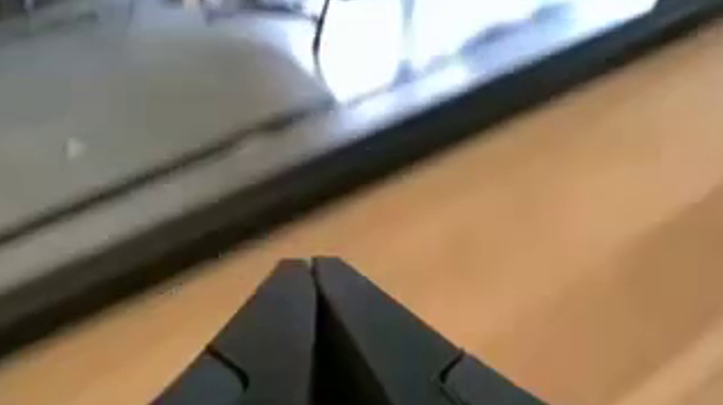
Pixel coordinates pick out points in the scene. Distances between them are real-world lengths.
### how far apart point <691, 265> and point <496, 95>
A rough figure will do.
About 14cm.

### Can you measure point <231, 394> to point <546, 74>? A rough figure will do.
About 42cm.

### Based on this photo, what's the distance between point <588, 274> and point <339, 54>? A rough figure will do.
About 232cm.

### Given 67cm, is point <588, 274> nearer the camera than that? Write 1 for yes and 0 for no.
1

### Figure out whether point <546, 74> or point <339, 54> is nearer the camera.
Point <546, 74>.

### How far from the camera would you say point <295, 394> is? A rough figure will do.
About 7cm.

